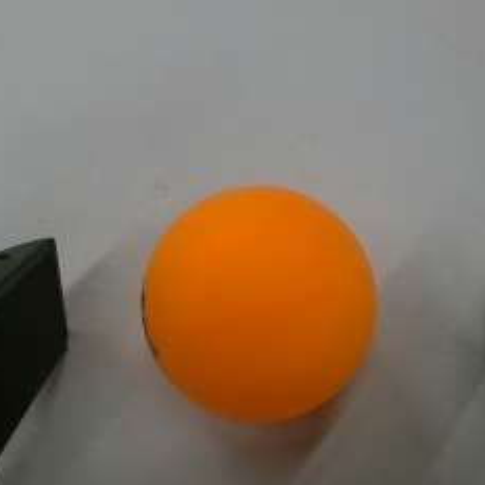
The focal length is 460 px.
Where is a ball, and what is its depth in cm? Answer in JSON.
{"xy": [258, 297], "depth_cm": 6.8}
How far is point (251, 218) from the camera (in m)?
0.07
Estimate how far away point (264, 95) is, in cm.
12.8
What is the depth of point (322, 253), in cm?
7.0
